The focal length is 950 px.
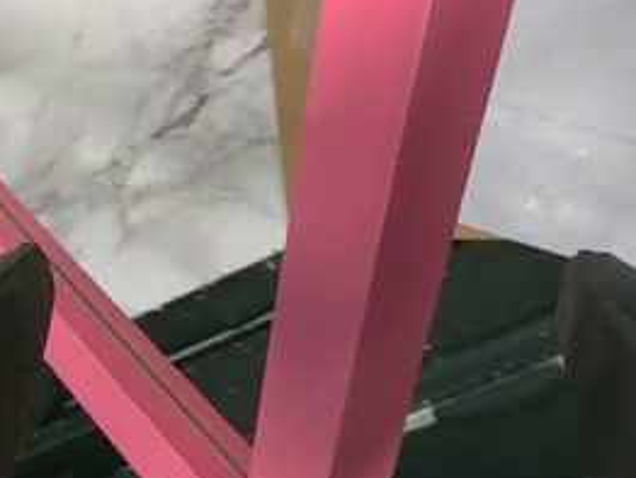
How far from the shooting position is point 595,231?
13.89 inches

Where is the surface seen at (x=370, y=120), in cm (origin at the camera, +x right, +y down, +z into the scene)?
(0.8, -1.8, 13.8)

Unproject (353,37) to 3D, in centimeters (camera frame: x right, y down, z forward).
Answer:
(0.5, -2.9, 13.6)

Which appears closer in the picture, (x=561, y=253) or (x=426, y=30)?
(x=426, y=30)

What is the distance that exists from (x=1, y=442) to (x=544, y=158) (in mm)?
257

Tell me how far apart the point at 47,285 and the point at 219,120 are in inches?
9.36

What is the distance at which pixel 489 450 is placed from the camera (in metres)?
0.413

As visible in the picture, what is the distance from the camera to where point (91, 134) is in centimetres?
40.0

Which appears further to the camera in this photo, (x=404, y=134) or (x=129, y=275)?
(x=129, y=275)

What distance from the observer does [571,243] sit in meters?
0.357

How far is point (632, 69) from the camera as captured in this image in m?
0.328

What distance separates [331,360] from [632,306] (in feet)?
0.196

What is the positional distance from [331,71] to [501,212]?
0.751 feet

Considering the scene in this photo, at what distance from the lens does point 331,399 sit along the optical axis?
166mm

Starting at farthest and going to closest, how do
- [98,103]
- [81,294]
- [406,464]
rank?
1. [406,464]
2. [98,103]
3. [81,294]

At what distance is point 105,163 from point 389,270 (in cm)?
27.6

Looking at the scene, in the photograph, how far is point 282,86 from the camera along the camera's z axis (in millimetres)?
364

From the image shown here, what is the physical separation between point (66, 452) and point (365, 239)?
35.5cm

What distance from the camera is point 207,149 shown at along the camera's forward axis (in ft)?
1.280

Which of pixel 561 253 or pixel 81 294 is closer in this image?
pixel 81 294

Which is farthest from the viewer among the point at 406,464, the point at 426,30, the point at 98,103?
the point at 406,464

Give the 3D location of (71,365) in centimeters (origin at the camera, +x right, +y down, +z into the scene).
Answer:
(-6.2, 3.1, 24.4)

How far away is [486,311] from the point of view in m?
0.391
